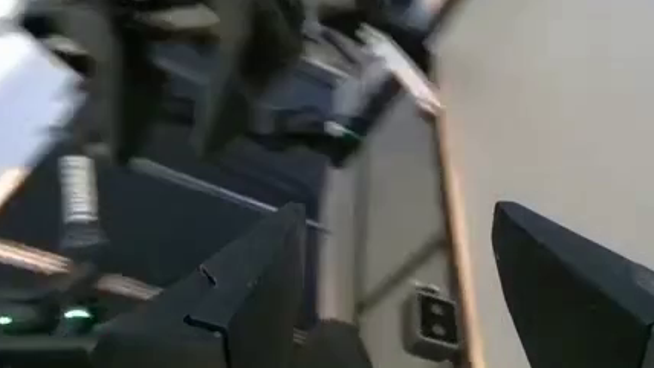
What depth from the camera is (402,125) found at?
28.79 inches

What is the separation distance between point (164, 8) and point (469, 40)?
1.569ft

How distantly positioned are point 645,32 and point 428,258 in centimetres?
29.3

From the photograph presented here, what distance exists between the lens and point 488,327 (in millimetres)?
412

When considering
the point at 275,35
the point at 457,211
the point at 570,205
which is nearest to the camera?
the point at 275,35

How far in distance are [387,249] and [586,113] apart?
0.312 m

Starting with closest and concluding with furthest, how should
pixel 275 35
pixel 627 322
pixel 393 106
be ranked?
1. pixel 627 322
2. pixel 275 35
3. pixel 393 106

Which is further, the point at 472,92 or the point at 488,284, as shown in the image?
the point at 472,92

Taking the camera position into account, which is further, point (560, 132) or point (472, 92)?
point (472, 92)

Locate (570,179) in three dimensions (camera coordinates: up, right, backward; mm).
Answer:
(3, 191, -380)

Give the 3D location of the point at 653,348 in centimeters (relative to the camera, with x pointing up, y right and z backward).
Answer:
(-2.0, 4.0, -6.0)

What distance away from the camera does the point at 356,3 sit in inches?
9.17

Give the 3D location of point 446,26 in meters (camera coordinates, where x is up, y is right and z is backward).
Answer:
(0.234, 0.178, -0.721)

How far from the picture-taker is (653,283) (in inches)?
2.75

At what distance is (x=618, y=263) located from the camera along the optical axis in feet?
0.251

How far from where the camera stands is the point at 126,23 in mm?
249

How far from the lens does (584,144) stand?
1.242 ft

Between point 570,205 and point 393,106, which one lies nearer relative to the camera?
point 570,205

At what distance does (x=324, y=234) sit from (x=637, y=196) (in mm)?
618

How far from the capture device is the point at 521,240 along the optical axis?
94 millimetres

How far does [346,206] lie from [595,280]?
30.09 inches

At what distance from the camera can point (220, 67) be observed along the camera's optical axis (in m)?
0.217

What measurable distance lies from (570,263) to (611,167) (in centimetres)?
31.7
